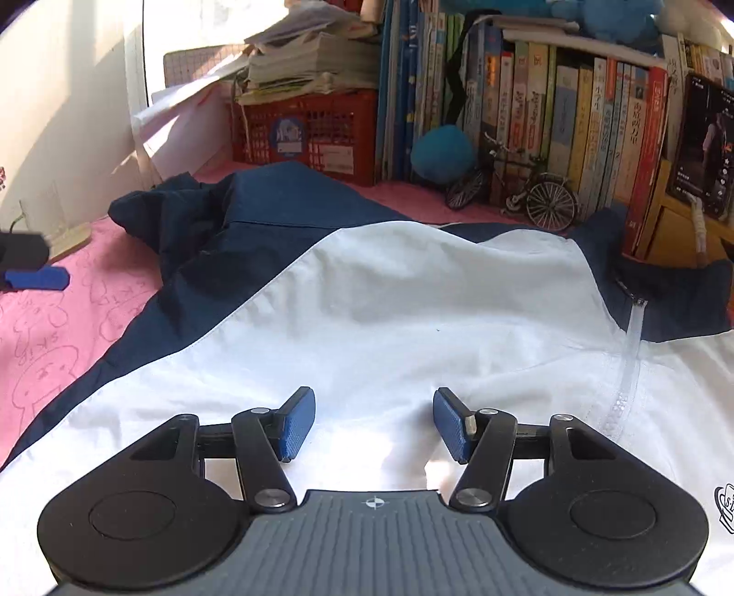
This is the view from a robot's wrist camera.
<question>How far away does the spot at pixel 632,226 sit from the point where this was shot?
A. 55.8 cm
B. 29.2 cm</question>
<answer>B</answer>
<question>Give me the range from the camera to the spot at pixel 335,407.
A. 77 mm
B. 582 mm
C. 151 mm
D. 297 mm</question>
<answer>C</answer>
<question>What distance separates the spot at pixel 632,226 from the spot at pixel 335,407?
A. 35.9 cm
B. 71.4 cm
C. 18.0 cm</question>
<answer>A</answer>
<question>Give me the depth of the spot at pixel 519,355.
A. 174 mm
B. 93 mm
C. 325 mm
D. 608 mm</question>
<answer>A</answer>
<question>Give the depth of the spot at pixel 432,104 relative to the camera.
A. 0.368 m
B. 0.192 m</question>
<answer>A</answer>
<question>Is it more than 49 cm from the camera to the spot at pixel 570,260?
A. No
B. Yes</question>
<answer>A</answer>
